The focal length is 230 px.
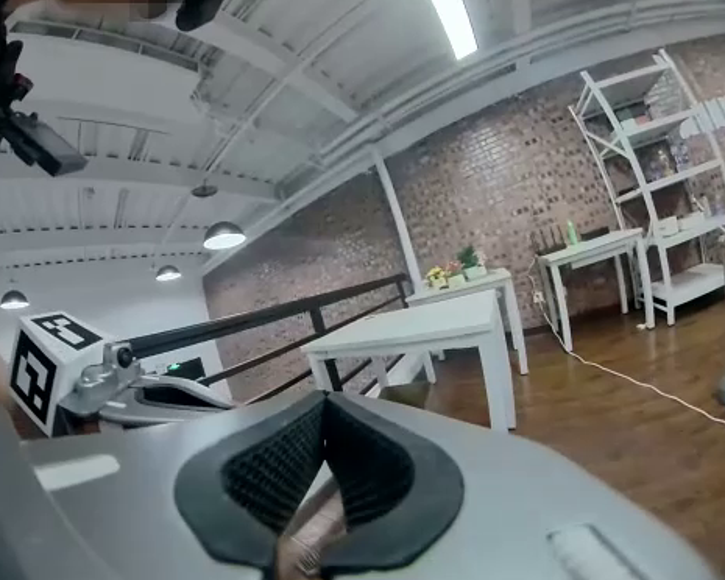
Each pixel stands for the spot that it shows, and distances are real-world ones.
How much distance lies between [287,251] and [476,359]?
10.041ft

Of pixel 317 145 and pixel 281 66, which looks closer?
pixel 281 66

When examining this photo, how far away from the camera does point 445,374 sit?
2.011m

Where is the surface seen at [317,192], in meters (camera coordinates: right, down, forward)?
(-0.627, -1.400, 3.171)

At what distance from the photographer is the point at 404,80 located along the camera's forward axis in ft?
6.685

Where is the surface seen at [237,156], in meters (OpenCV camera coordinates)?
(-1.531, -1.684, 2.446)

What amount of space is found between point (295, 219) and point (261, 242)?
38.71 inches

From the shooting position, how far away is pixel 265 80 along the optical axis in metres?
1.529

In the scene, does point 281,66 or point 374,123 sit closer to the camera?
point 281,66

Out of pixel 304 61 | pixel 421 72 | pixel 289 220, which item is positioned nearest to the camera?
pixel 304 61

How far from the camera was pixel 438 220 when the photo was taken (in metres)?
2.459

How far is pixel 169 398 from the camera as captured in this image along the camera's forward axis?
0.517 ft

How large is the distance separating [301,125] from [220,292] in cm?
431.0

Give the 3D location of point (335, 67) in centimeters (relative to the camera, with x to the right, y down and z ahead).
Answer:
(-18.1, -205.4, 166.8)

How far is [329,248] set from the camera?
3253mm

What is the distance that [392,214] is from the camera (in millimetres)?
2699

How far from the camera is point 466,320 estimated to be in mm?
732

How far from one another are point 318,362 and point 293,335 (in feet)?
9.862

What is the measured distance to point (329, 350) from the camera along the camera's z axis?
98.9 centimetres

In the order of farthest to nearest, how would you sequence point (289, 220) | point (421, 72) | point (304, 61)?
point (289, 220), point (421, 72), point (304, 61)

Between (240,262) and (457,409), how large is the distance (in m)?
4.558

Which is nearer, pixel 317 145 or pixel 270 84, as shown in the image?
pixel 270 84

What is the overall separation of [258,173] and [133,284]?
355.8 centimetres
